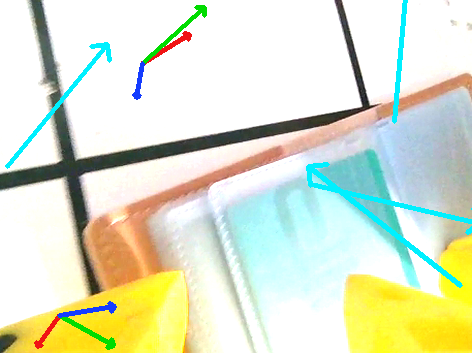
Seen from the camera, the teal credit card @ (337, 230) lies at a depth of 121 mm.
